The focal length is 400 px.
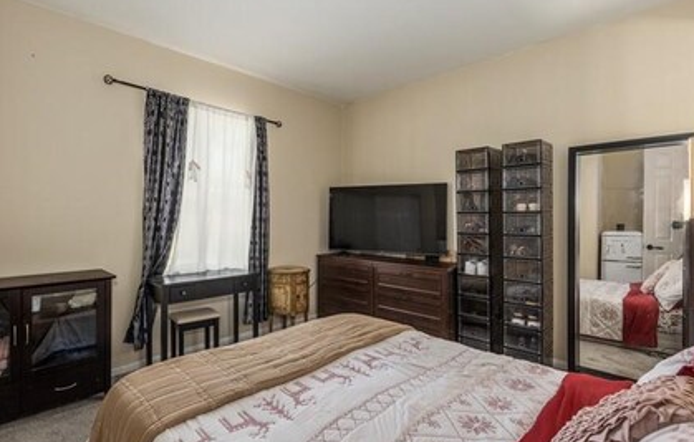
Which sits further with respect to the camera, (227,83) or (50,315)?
(227,83)

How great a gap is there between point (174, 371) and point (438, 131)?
11.2 feet

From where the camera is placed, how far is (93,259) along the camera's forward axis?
9.39 ft

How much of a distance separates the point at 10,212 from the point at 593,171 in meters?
4.17

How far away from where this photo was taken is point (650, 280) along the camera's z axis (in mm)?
2934

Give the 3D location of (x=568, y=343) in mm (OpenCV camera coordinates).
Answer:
(1730, 980, 3249)

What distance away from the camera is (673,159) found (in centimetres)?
290

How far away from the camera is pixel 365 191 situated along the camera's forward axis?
4.34 m

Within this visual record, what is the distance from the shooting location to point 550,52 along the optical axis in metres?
3.49

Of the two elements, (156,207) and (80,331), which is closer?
(80,331)

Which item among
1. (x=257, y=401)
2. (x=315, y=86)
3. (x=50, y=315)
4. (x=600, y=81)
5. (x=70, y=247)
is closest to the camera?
(x=257, y=401)

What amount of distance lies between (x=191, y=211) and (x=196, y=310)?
35.0 inches

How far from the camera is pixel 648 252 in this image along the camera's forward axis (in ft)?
9.58

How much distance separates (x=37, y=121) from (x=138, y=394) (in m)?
2.28

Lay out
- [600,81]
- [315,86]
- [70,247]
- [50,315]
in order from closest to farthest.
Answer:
[50,315] < [70,247] < [600,81] < [315,86]

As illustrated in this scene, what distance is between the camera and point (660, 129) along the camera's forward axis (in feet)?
9.88

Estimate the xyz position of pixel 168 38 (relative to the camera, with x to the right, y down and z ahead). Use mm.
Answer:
(-1456, -1457, 3154)

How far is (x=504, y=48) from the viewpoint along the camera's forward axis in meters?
3.61

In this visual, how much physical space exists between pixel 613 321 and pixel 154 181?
145 inches

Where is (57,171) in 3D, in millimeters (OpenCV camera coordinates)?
(-2089, -352, 2694)

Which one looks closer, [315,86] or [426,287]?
[426,287]

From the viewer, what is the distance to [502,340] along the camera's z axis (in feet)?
11.3

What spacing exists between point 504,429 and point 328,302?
319cm
